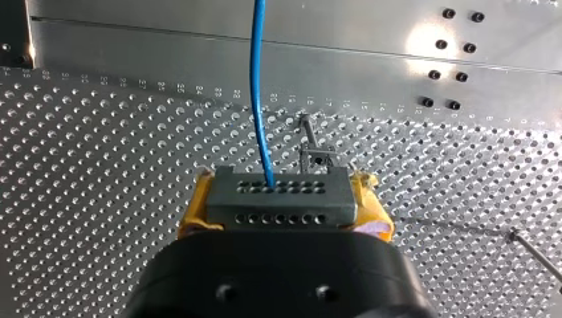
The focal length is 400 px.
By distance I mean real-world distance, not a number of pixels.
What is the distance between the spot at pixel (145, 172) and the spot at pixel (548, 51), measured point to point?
Somewhere around 0.467 metres.

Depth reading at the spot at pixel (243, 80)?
About 0.446 metres.

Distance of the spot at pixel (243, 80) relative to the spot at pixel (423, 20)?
Around 0.201 metres, point to point.

